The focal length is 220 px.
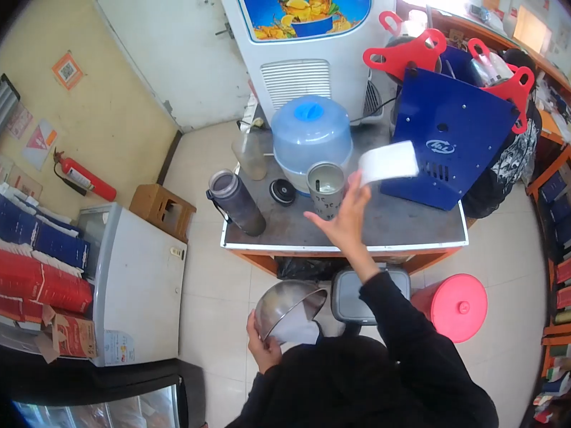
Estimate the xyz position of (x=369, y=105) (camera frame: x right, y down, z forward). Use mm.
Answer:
(321, -417, 730)

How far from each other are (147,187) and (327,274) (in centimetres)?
131.7

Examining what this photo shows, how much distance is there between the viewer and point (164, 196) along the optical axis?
138.1 cm

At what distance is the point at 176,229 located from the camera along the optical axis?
60.75 inches

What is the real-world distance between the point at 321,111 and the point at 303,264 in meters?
0.91

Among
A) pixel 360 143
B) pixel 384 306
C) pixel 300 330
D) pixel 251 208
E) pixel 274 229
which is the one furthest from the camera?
pixel 360 143

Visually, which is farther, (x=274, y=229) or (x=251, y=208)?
(x=274, y=229)

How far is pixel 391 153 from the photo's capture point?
37.4 cm

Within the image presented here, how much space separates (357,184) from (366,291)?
0.706 ft

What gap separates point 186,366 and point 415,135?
183.9cm

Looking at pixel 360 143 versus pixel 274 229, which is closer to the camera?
pixel 274 229

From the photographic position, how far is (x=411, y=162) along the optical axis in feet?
1.17

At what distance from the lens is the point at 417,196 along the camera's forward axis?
0.58 metres

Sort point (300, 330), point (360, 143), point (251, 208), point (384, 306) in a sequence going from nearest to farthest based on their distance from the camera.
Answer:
point (384, 306), point (300, 330), point (251, 208), point (360, 143)

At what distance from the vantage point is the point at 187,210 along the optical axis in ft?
5.53

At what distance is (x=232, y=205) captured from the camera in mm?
504

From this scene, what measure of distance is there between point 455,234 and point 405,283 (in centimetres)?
38.8

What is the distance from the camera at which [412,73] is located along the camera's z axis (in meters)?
0.27

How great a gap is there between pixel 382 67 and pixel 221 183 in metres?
0.42

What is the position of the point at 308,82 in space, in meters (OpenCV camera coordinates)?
(0.068, -0.408, 0.595)

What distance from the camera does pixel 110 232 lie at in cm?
85.9

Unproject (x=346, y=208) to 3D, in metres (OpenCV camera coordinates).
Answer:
(0.121, -0.010, 0.427)
